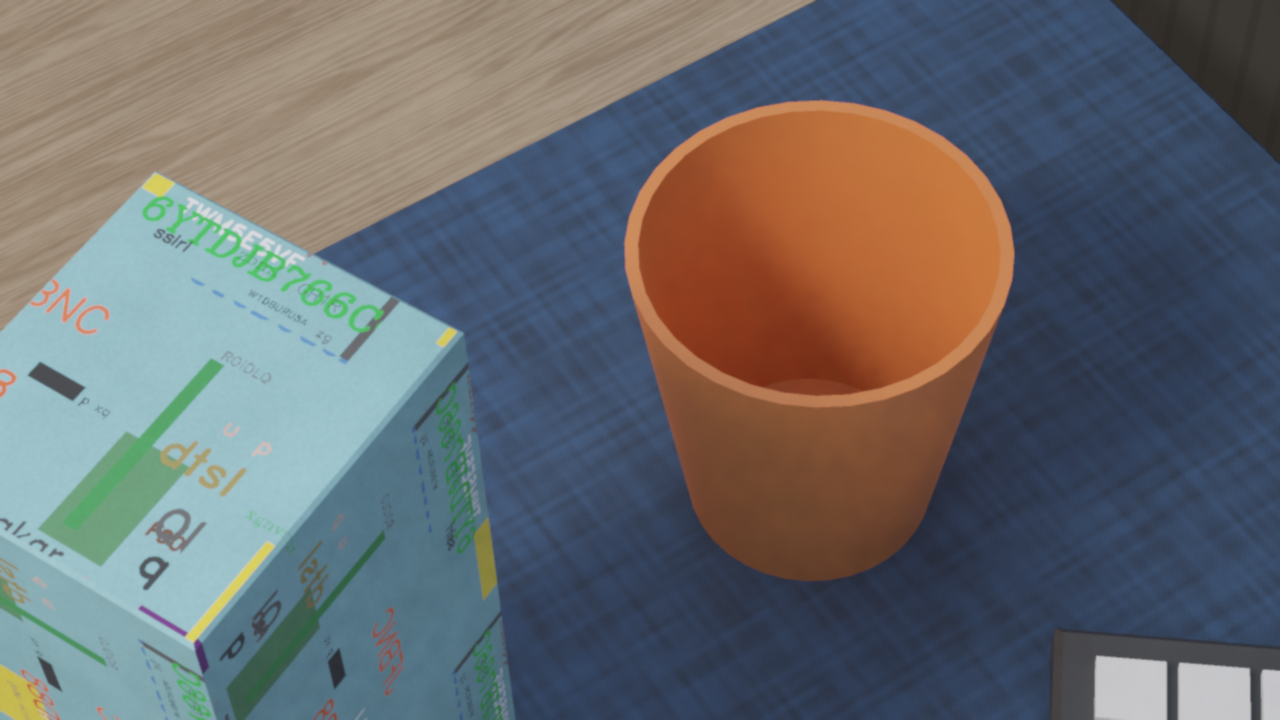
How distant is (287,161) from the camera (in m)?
1.553

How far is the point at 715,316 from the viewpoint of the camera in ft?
2.225

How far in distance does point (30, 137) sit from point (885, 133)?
1.012m

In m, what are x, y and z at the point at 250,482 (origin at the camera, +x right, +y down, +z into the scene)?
(-0.064, 0.020, 0.459)

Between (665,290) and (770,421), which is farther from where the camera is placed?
(665,290)

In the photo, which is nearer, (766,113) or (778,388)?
(766,113)

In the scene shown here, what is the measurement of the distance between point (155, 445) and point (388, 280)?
0.899ft

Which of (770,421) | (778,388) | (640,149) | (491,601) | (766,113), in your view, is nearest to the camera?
(491,601)

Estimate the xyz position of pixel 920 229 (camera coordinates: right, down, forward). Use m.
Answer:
(0.066, -0.031, 0.656)

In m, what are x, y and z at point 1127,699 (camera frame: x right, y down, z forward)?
(0.112, 0.078, 0.637)

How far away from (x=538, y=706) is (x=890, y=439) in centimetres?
11.2

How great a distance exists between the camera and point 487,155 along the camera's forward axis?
1552mm

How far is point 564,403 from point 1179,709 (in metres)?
0.175

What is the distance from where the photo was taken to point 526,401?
0.711 meters

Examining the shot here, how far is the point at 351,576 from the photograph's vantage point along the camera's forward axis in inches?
18.95

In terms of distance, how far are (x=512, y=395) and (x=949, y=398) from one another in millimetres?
140

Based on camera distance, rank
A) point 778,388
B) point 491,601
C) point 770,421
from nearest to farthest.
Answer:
point 491,601
point 770,421
point 778,388

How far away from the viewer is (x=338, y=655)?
0.492 m

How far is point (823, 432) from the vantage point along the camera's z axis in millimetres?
605

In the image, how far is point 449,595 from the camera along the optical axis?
525 millimetres

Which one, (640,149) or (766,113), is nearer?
(766,113)

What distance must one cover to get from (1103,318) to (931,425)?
0.384ft

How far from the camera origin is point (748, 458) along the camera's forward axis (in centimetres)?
62.4
